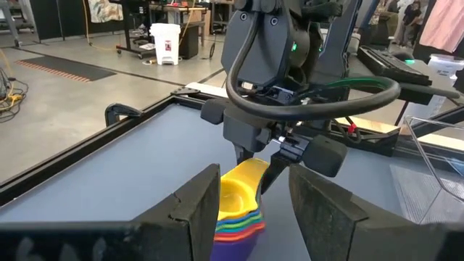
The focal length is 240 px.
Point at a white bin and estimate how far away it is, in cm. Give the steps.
Location: (164, 32)
Edge pixels: (163, 63), (165, 24)
Span in the image = √((165 − 163)² + (63 − 24)²) = 39 px
Actual span ≈ 59.7 cm
Distance = focal length × actual span ÷ span in the image = 240 × 59.7 ÷ 39 = 367.4 cm
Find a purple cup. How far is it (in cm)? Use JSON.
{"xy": [228, 249], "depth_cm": 23.1}
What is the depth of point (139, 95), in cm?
276.8
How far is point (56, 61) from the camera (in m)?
3.57
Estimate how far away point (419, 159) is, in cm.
47.3
